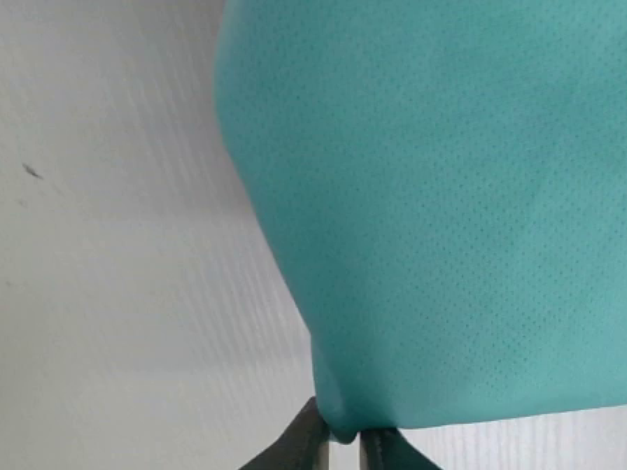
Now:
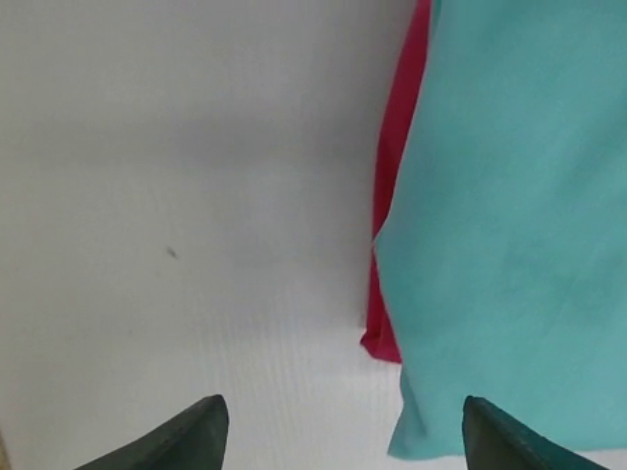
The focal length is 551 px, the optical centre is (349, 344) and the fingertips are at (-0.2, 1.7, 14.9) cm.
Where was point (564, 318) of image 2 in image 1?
[566, 164]
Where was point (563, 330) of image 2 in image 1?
[564, 189]
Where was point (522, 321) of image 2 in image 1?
[493, 179]
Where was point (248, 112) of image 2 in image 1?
out of view
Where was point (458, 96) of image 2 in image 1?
out of view
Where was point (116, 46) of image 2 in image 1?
out of view
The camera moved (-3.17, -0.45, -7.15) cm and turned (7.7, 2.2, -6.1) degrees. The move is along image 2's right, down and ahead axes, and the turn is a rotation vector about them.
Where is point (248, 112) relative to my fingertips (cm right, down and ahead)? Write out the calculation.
Match in image 1: out of view, so can't triangulate
Estimated depth ~ 24.9 cm
Right of the camera = (x - centre x) * depth / focal length = (248 - 349) * 24.9 / 551 = -4.6 cm
Down from the camera = (y - centre y) * depth / focal length = (112 - 344) * 24.9 / 551 = -10.5 cm
Offset = (right, down, depth) - fingertips = (-4.6, -10.5, 24.9) - (-0.2, 1.7, 14.9) = (-4.4, -12.2, 10.0) cm
Is that point where the fingertips would close? no
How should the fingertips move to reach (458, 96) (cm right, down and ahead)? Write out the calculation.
Match in image 1: out of view, so can't triangulate
Estimated depth ~ 16.2 cm
Right of the camera = (x - centre x) * depth / focal length = (458 - 349) * 16.2 / 551 = 3.2 cm
Down from the camera = (y - centre y) * depth / focal length = (96 - 344) * 16.2 / 551 = -7.3 cm
Offset = (right, down, depth) - fingertips = (3.2, -7.3, 16.2) - (-0.2, 1.7, 14.9) = (3.4, -9.0, 1.3) cm
Is that point where the fingertips would close? no
